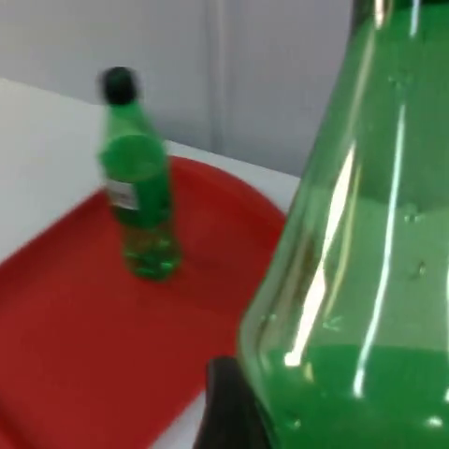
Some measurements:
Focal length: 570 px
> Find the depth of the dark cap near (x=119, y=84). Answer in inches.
I'd say 17.1 inches.
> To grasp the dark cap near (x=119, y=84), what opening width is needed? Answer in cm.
Probably around 2.7 centimeters.
